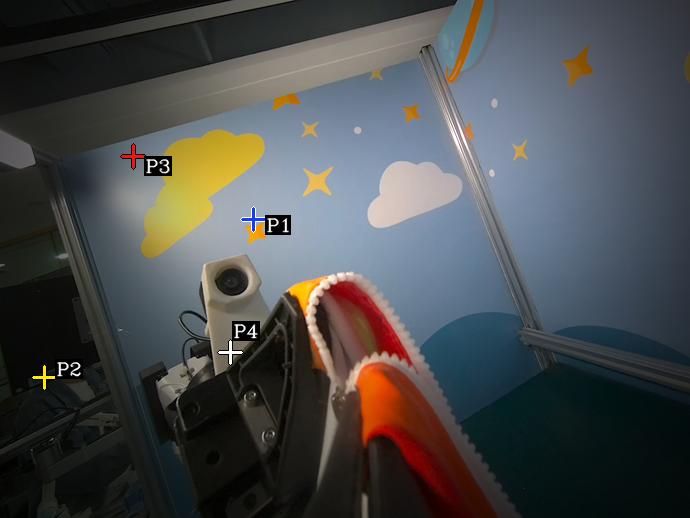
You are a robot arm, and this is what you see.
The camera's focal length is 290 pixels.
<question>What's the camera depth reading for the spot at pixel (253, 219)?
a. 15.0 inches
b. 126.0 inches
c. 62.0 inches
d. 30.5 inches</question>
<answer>d</answer>
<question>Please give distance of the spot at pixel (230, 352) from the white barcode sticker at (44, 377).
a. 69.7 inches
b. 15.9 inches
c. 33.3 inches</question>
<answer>c</answer>
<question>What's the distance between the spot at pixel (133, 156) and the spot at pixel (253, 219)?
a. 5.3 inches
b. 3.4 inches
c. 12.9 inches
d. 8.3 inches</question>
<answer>c</answer>
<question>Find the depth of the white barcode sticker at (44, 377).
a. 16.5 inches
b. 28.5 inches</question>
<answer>b</answer>
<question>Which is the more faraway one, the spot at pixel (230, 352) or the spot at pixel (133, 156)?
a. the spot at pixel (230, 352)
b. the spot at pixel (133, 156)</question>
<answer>b</answer>
